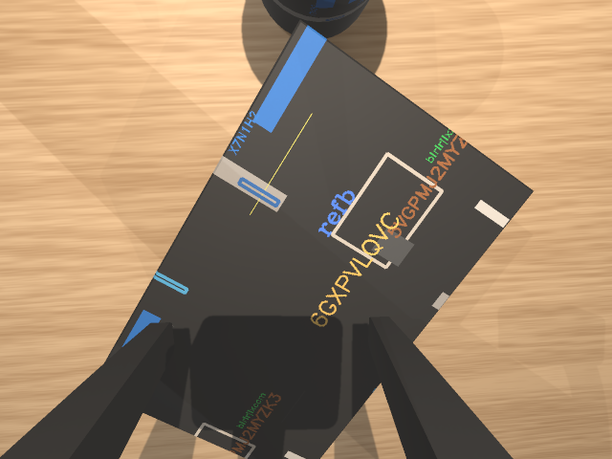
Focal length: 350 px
Who's farther from the camera here, pixel <90, 251> or the box at <314, 254>?
Answer: pixel <90, 251>
I'm trying to tell which is farther from the camera, pixel <273, 408> or pixel <184, 189>.
Answer: pixel <184, 189>
Report the depth value at pixel <395, 126>. In millimeters, please.
Answer: 138mm
How far does pixel <314, 389> lie from the point of view of this shot? In millimeters, please.
Answer: 170mm
Give the depth of pixel <479, 292> relative to the camera. In millimeters, please.
Answer: 263mm
distance from the box at <314, 254> to pixel <395, 126>? In millimeters, please.
Answer: 62mm
Would you say pixel <535, 168> lies more than 110mm from where the camera is? (Y/N)
Answer: Y
